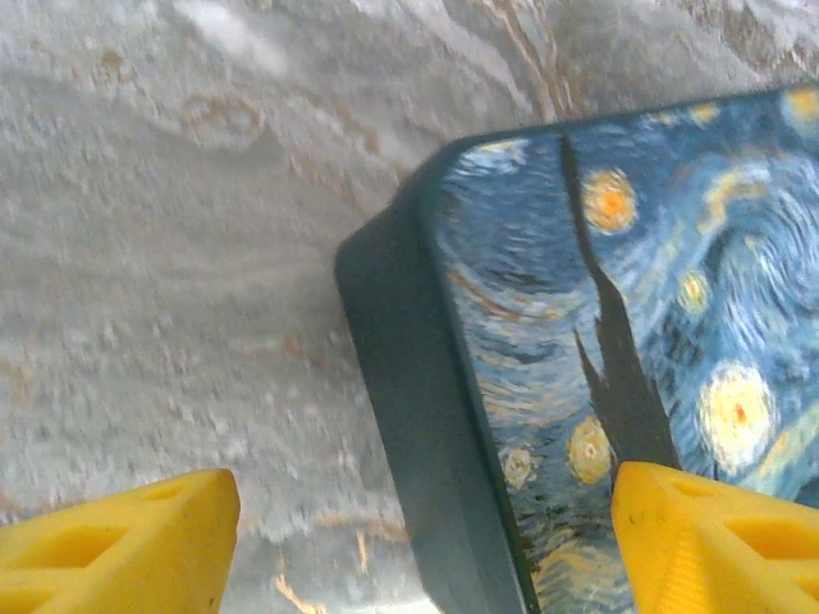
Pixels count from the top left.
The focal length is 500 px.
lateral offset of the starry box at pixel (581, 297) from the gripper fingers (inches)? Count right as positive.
+1.2
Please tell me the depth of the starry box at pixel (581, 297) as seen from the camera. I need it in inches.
3.7
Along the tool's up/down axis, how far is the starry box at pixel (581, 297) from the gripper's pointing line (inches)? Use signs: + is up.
+1.3
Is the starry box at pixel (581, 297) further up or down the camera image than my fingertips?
up
